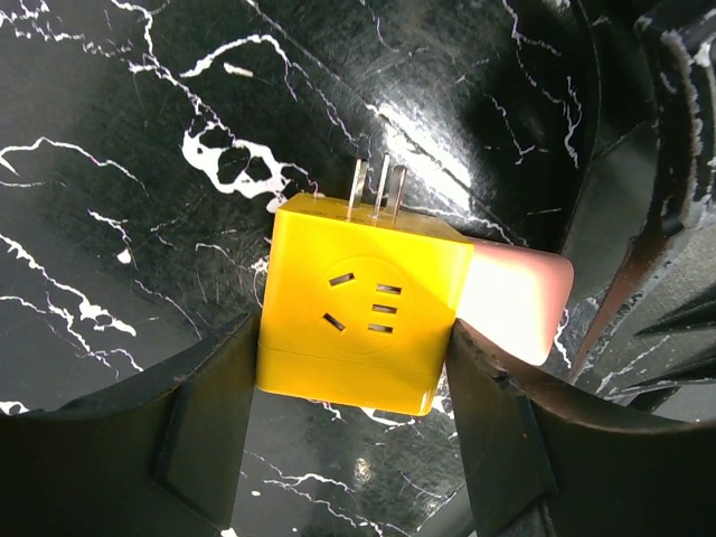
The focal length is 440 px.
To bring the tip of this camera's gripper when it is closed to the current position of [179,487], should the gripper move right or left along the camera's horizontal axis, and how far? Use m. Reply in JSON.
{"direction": "left", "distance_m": 0.031}

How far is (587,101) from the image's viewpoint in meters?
0.17

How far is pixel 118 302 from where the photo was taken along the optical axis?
19.1 cm

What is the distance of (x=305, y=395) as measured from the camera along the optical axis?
13.8 cm

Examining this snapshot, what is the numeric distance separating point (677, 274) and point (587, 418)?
0.06 metres

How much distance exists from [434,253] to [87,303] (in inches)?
6.16

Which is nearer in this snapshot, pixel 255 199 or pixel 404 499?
pixel 255 199

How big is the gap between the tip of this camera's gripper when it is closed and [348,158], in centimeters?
7.1

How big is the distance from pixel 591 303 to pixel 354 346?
0.12 m

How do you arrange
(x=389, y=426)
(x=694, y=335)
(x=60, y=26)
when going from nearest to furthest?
(x=694, y=335) → (x=60, y=26) → (x=389, y=426)

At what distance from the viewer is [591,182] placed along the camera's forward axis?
158 millimetres

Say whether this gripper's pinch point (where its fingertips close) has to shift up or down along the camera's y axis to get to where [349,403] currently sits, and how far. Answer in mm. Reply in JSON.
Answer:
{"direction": "down", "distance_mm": 23}

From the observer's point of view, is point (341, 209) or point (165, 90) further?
point (165, 90)

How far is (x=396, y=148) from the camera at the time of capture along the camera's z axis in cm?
17.5

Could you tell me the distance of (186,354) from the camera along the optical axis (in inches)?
4.09

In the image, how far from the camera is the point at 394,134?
17.4 cm

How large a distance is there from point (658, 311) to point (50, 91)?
0.22 metres

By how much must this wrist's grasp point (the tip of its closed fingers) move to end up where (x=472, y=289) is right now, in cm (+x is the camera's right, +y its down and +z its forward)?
(4.2, -1.3, 0.5)

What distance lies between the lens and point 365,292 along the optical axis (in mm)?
130

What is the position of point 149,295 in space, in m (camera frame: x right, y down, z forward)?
(-0.092, 0.010, 0.191)

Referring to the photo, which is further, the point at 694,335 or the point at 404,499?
the point at 404,499

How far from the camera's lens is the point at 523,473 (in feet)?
0.27

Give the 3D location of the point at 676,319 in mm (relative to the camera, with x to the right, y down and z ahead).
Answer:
(86, 13, 118)

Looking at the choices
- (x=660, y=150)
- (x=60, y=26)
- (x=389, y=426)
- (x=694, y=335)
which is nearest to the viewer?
(x=660, y=150)

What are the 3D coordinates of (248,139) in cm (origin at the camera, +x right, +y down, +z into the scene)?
(-4.4, -5.3, 17.3)

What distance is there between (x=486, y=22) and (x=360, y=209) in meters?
0.09

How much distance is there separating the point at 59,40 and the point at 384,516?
10.10 inches
